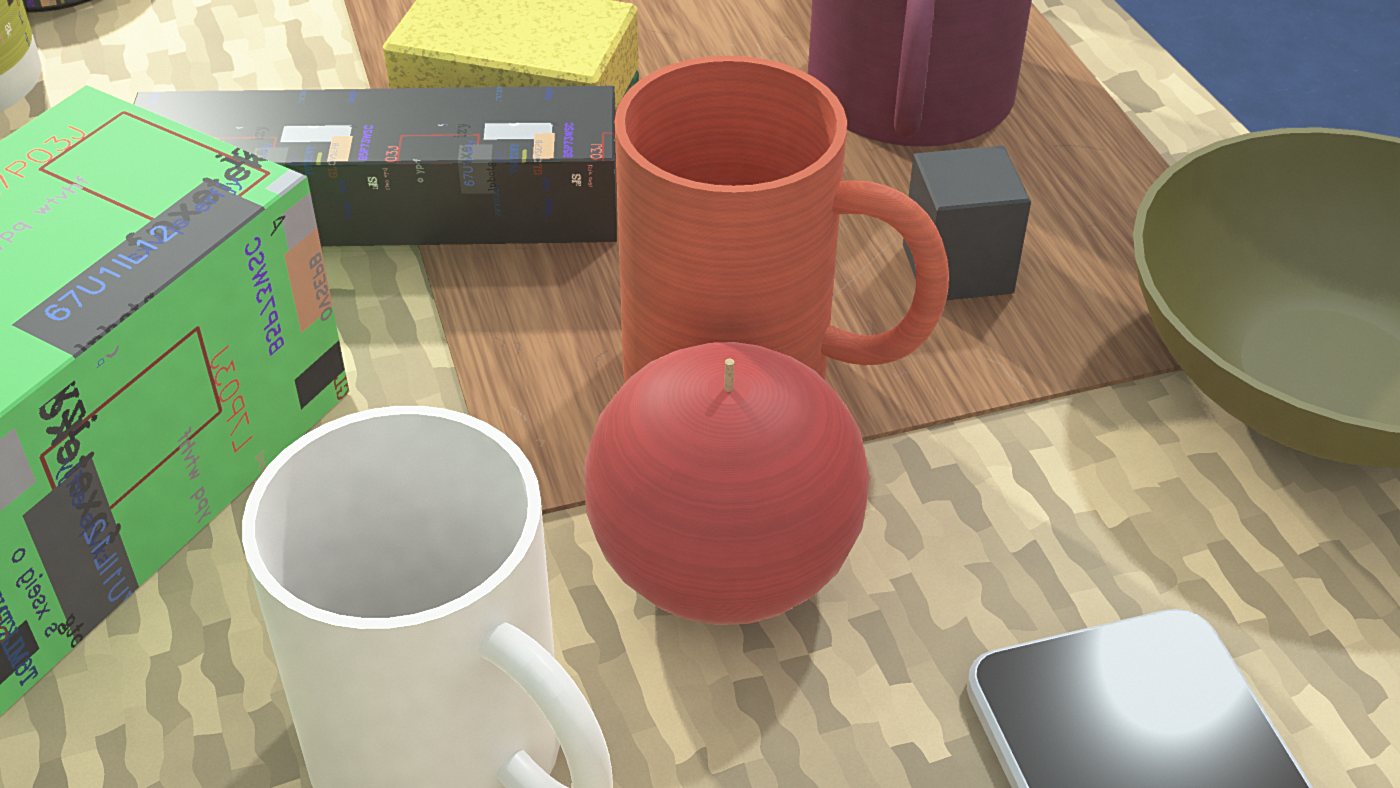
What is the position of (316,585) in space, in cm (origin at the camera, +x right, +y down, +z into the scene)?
(-10.2, 5.1, 44.4)

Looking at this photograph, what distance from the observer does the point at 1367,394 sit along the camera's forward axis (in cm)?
55.7

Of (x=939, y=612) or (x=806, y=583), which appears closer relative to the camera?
(x=806, y=583)

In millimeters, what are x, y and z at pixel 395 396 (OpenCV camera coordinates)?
(-103, 1, 562)

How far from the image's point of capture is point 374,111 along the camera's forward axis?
1.997ft

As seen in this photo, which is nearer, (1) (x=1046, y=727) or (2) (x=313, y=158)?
(1) (x=1046, y=727)

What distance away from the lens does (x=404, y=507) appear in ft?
1.46

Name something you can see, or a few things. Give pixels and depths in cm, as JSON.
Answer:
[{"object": "mug", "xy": [410, 550], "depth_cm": 45.9}]

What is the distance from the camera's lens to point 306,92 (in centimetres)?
61.7

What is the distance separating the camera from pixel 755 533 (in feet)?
1.46

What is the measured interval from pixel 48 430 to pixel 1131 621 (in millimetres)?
308

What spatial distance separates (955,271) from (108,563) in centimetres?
29.5

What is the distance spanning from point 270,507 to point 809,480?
141 millimetres

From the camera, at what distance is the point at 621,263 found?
524mm

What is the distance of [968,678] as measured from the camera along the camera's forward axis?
475 mm

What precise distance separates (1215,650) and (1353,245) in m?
0.19

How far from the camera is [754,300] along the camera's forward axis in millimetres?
501

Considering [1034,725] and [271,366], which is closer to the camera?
[1034,725]
